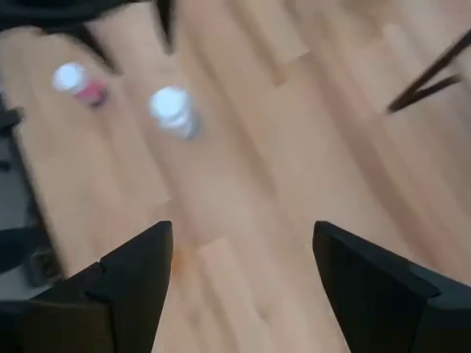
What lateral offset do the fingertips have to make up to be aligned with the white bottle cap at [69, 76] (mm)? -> 212 millimeters left.
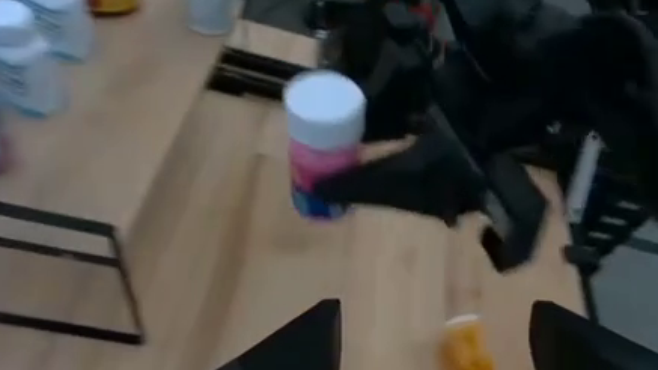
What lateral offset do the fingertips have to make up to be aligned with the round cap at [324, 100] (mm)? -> 47 millimeters left.
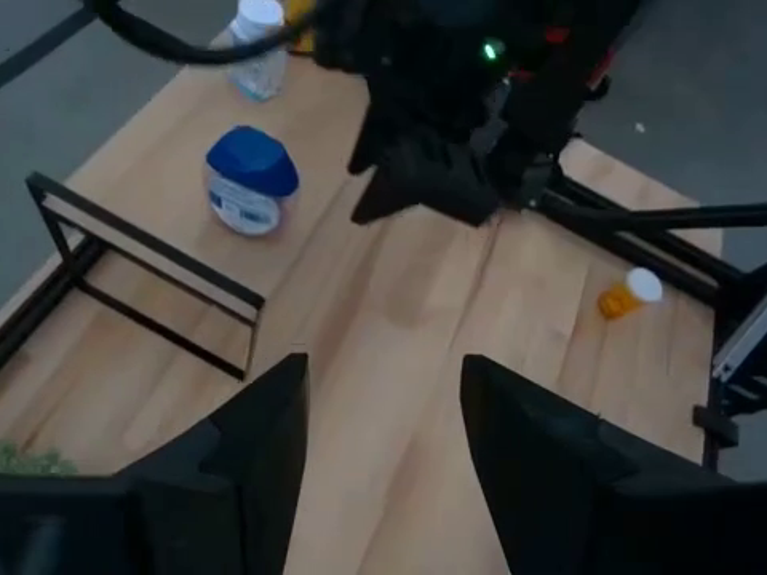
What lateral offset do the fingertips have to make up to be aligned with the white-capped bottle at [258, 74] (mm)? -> 93 millimeters left.
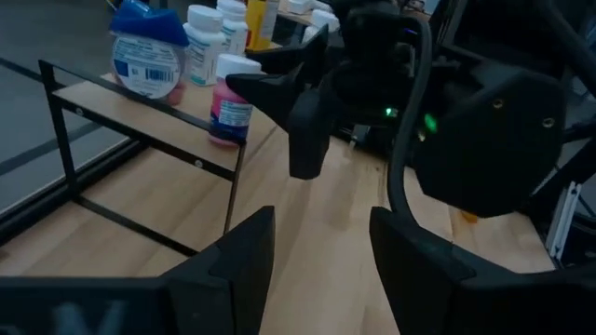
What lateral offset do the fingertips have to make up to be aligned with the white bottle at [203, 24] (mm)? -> 120 millimeters left.
